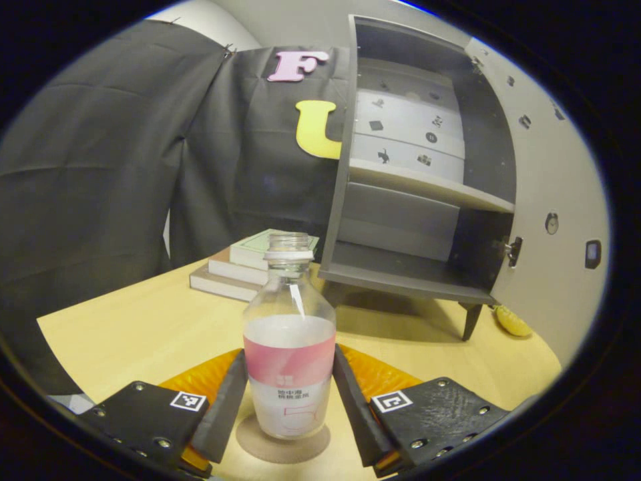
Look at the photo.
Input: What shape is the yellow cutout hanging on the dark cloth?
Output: Like a letter U or L
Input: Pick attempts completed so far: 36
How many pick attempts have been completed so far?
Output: 36 pick attempts
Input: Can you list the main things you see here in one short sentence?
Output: I can see a bottle with a pink and white label, a stack of books, an open grey cabinet, letter cutouts on dark cloth, a yellow object and a light wooden table.
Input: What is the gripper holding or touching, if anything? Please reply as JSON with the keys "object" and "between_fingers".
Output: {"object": "clear bottle with a pink and white label", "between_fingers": true}
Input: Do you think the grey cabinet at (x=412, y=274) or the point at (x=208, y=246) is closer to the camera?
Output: grey cabinet at (x=412, y=274)
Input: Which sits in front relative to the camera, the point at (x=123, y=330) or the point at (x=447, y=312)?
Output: point at (x=123, y=330)
